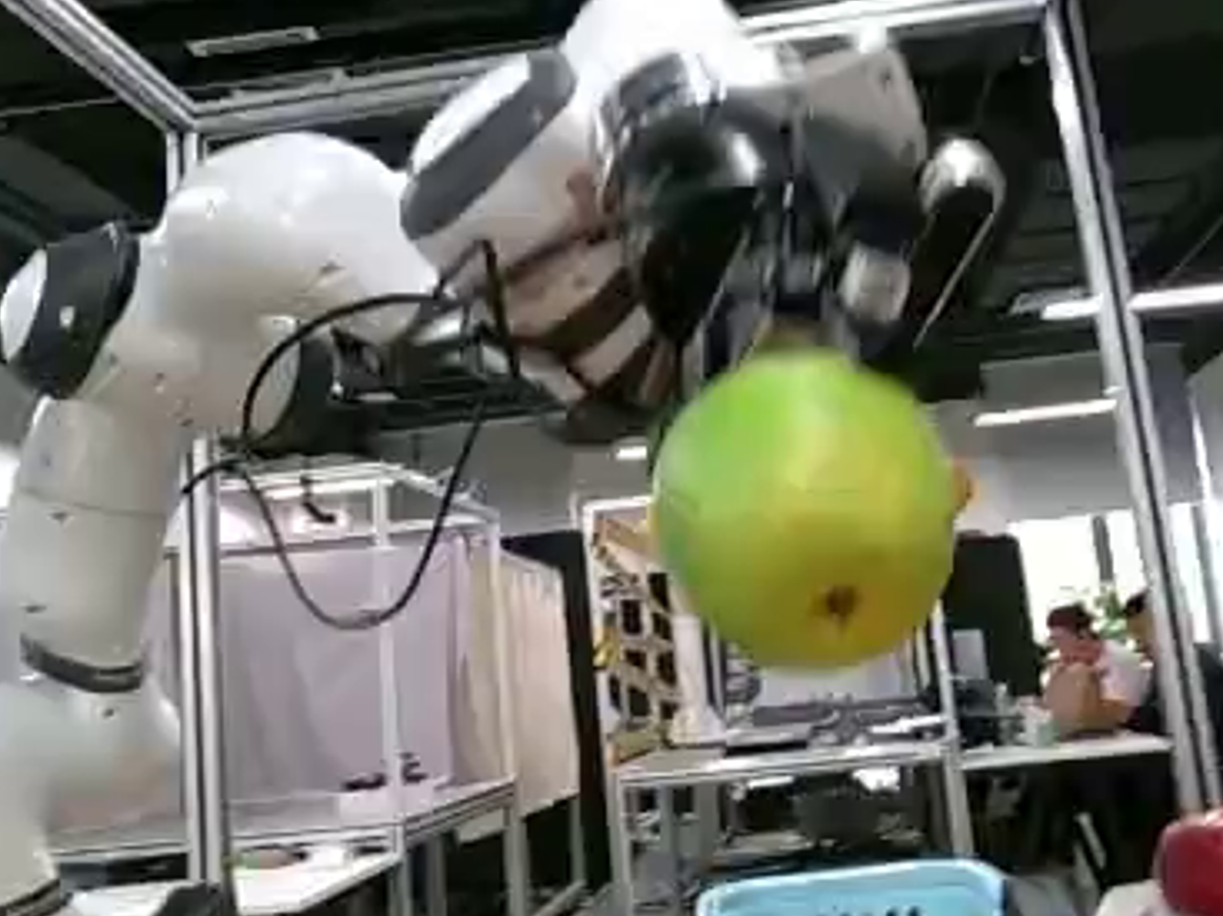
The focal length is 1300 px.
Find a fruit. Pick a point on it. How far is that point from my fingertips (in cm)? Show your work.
Where the fingertips would meet: at (633, 884), depth ≈ 15.6 cm
Fruit: at (808, 494), depth ≈ 32.0 cm
Forward = object depth - fingertip depth = 32.0 - 15.6 = 16.4 cm
Right of the fingertips ≈ 3.4 cm
Down from the fingertips ≈ -3.9 cm
Distance = √(forward² + right² + down²) = √(16.4² + 3.4² + (-3.9)²) = 17.2 cm
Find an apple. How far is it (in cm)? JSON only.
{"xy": [1221, 857], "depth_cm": 62.7}
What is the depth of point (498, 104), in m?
0.45
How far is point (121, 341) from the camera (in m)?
0.79
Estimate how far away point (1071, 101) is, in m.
1.56
